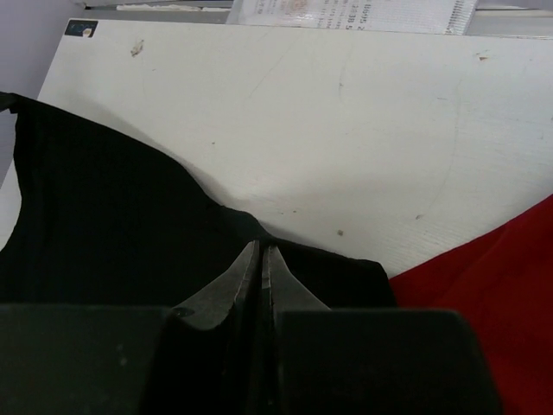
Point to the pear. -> I don't see the pear anywhere in the frame.
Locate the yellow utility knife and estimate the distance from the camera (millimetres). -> There isn't a yellow utility knife in this view.
Do you have the black fabric in sight? Reply YES or NO. -> YES.
